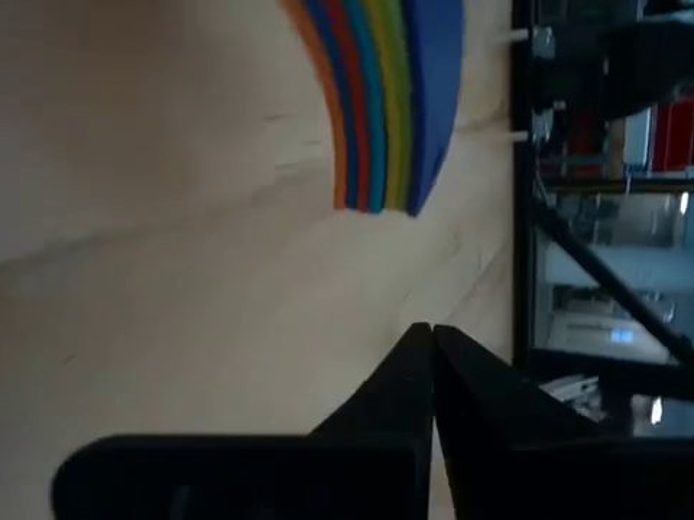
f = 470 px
Prompt: From where this photo was taken, how far away is the point at <607, 220>? Measure in m.
Response: about 4.14m

Prompt: Order the point at <645, 184> and the point at <36, 429> by distance to the camera: which is closest?
Response: the point at <36, 429>

Prompt: Please tell me the depth of the point at <603, 156> as seen from the camera. Measure in m.
Response: about 2.03m

Prompt: How far is the point at <227, 169> from where the picture was taken? Measure in m.
Response: about 0.14m

Prompt: How far does the point at <609, 140> lie from the point of view of this shot? Measure in m.
Response: about 1.98m

Prompt: From the camera, how far is the point at <156, 158>? Measure in m.
Response: about 0.12m

Prompt: How far does the point at <227, 169> sit from the point at <609, 140>? Measure in m.
Response: about 2.25m

